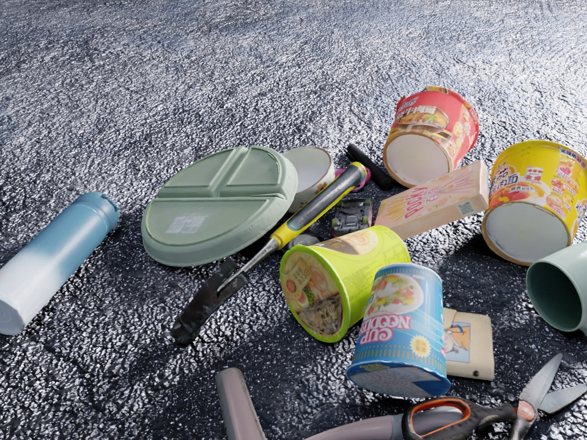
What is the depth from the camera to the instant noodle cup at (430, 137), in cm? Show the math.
Edges: (427, 86), (426, 181)
True size across the line of sight ≈ 14.6 cm
Size in the image = sqrt((427 - 426)^2 + (181 - 86)^2) = 95 px
Focal length ≈ 560 px
Depth = focal length * true size / size in the image = 560 * 14.6 / 95 = 86.1 cm
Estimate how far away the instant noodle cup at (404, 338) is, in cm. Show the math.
Edges: (398, 263), (398, 396)
True size across the line of sight ≈ 13.1 cm
Size in the image = 396 - 263 = 133 px
Depth = focal length * true size / size in the image = 560 * 13.1 / 133 = 55.2 cm
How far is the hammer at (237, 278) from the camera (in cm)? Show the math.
Edges: (171, 333), (359, 163)
True size across the line of sight ≈ 30.3 cm
Size in the image = sqrt((359 - 171)^2 + (333 - 163)^2) = 253 px
Depth = focal length * true size / size in the image = 560 * 30.3 / 253 = 67.1 cm
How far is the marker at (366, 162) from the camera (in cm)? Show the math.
Edges: (347, 147), (392, 188)
True size across the line of sight ≈ 9.8 cm
Size in the image = sqrt((392 - 347)^2 + (188 - 147)^2) = 61 px
Depth = focal length * true size / size in the image = 560 * 9.8 / 61 = 90.0 cm
